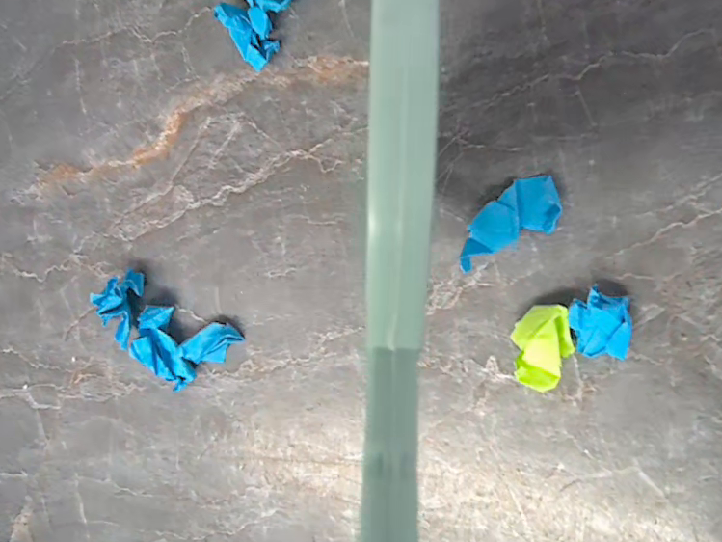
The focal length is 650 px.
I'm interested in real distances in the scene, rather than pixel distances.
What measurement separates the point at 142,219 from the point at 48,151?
5.9cm

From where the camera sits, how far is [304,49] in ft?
0.834

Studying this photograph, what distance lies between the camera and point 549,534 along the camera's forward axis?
9.38 inches

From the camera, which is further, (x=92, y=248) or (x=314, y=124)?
(x=92, y=248)

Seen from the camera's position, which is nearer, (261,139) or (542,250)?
(542,250)

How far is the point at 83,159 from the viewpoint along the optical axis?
29.7 cm

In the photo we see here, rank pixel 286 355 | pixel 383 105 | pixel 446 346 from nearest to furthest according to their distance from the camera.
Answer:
pixel 383 105, pixel 446 346, pixel 286 355

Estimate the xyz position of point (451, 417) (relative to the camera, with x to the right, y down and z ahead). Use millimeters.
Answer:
(35, 52, 247)

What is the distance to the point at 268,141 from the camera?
0.263m

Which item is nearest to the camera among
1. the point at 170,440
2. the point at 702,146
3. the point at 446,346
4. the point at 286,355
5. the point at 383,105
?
the point at 383,105

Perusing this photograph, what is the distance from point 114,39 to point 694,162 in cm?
23.8

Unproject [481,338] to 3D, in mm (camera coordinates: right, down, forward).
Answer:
(45, 23, 240)

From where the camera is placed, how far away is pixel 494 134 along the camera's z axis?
0.758 ft

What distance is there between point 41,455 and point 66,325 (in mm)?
64

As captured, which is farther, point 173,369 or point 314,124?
point 173,369

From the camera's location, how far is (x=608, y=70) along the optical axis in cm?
21.5

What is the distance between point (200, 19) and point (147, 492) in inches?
7.78

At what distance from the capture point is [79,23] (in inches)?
11.45

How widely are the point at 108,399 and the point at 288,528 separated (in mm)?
102

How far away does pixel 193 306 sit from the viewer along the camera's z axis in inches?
11.16

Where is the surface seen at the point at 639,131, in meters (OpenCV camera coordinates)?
(0.094, -0.044, 0.214)

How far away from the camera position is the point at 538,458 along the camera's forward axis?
23.7 cm

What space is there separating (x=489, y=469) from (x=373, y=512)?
164mm
